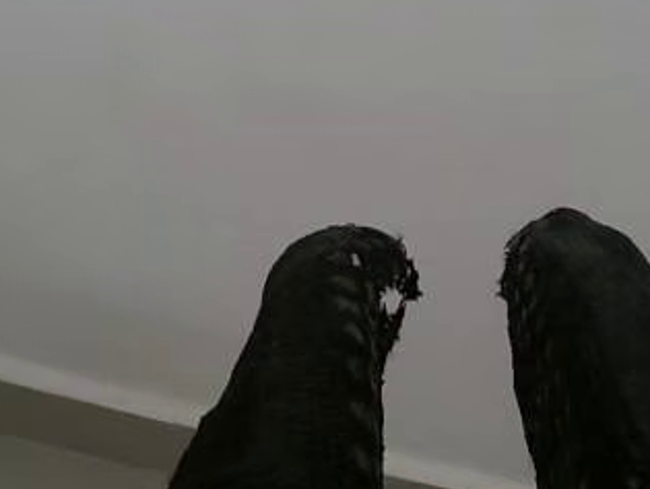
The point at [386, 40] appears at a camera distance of 52.5 centimeters.
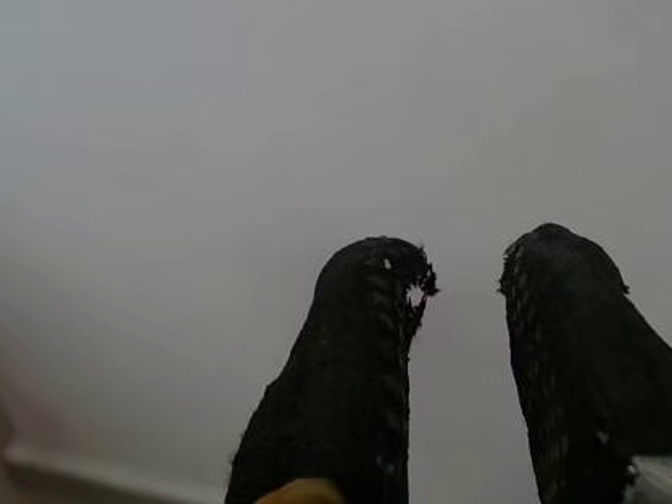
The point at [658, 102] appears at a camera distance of 39.2 centimeters.
